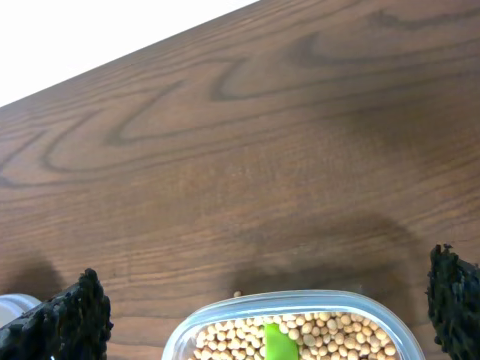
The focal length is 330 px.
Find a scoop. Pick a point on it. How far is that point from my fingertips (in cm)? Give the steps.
Where the fingertips would meet: pixel (255, 297), depth ≈ 9.5 cm
Scoop: pixel (282, 343), depth ≈ 21.5 cm
Ahead = object depth − fingertip depth = 21.5 − 9.5 = 12.0 cm
Right of the fingertips ≈ 1.8 cm
Down from the fingertips ≈ 7.5 cm
Total distance = √(ahead² + right² + down²) = √(12.0² + 1.8² + 7.5²) = 14.3 cm
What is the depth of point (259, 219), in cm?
28.9
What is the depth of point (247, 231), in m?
0.291
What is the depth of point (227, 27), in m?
0.353
